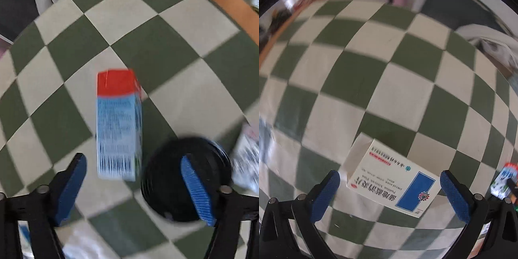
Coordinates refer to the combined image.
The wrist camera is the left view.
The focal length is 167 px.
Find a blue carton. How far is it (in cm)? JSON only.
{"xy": [119, 124], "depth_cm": 13.1}
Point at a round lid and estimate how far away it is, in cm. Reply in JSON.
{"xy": [167, 172], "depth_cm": 15.6}
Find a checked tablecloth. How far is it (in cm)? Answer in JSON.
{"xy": [162, 43], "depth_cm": 18.2}
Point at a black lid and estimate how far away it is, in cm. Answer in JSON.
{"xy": [178, 188], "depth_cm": 15.3}
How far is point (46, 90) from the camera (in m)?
0.205
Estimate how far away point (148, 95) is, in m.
0.177
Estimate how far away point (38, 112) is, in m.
0.203
